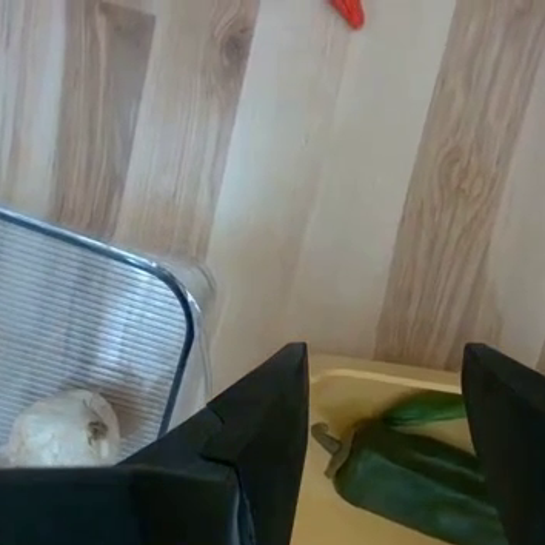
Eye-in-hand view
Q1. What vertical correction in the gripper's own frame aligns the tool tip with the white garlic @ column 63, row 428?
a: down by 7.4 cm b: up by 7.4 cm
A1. a

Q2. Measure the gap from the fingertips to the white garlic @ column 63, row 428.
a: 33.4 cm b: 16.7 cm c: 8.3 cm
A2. b

